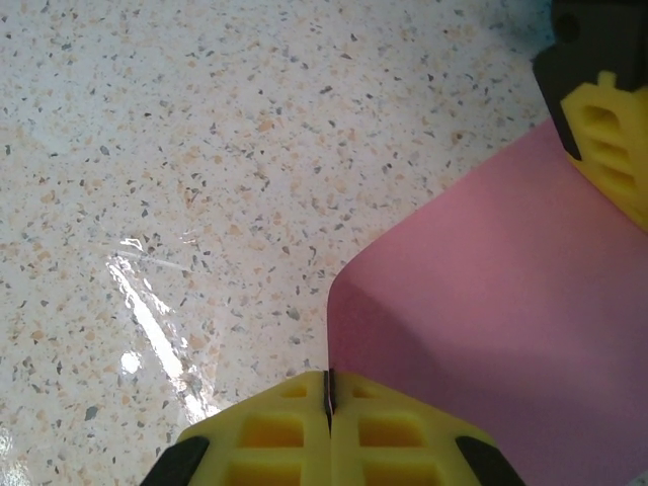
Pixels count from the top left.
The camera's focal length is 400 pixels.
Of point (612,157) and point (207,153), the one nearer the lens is point (612,157).
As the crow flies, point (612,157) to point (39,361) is 184 millimeters.
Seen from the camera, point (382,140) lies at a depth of 133 millimeters.
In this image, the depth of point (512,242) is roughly 120 millimeters.
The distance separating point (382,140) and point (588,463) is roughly 113 millimeters.
